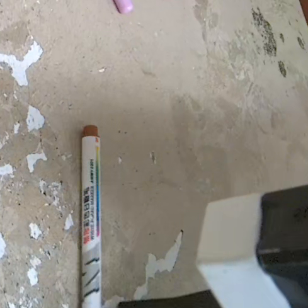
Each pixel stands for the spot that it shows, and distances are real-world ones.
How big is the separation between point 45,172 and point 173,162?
13.1cm

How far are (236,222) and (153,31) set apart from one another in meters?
0.23

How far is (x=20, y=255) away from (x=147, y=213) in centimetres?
11.4

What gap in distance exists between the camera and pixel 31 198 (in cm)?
22.7

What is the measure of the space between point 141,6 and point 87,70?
102mm

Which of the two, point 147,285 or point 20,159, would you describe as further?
point 147,285

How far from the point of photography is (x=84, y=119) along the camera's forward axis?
277 mm

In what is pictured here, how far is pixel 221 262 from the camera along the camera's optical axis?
160mm

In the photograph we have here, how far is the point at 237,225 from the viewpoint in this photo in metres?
0.17

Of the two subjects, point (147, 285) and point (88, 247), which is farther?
point (147, 285)

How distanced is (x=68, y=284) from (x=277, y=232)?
12.0cm

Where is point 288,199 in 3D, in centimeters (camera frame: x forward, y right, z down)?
(16.9, 4.0, 1.3)

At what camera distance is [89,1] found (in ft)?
1.01

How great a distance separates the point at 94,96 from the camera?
29.1cm

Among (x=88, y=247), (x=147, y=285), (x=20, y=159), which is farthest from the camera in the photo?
(x=147, y=285)

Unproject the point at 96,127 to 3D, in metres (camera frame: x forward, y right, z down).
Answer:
(0.271, -0.034, -0.015)

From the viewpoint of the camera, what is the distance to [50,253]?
231 mm

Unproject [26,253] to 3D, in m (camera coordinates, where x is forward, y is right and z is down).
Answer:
(0.217, -0.064, 0.049)

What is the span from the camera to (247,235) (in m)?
0.16

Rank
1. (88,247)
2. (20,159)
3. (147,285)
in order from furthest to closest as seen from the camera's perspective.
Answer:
1. (147,285)
2. (88,247)
3. (20,159)

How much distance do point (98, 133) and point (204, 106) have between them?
0.483 ft

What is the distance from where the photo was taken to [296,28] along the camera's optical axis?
0.66 meters

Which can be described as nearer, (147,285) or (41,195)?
(41,195)
